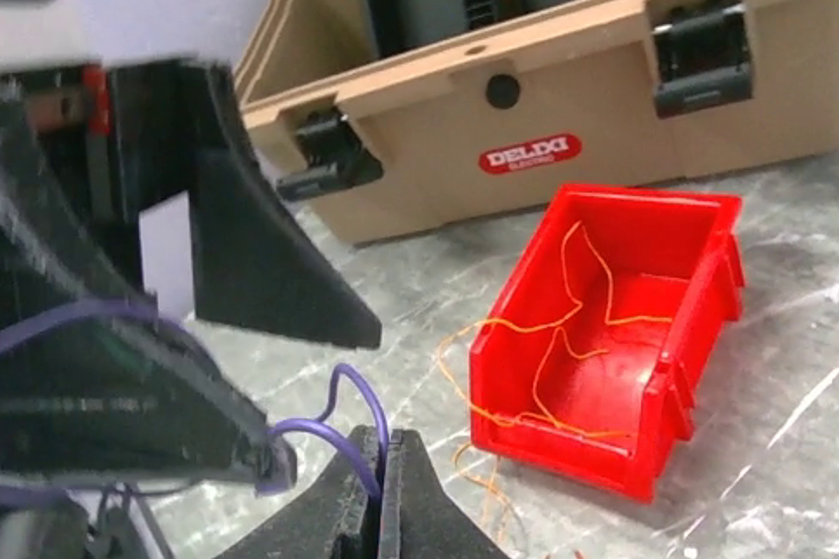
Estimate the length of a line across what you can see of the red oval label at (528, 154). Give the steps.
Actual size ≈ 7.6 cm
Edge pixels: (480, 165), (580, 143)
Size in the image = √((580 - 480)² + (165 - 143)²) = 102 px
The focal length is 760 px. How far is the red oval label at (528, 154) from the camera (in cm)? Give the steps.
Distance = focal length · actual size / size in the image = 760 · 7.6 / 102 = 56.6 cm
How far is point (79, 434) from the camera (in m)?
0.21
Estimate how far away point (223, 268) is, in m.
0.29
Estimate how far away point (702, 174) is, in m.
0.55
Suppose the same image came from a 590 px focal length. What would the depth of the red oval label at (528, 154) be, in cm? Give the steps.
Distance = focal length · actual size / size in the image = 590 · 7.6 / 102 = 44.0 cm
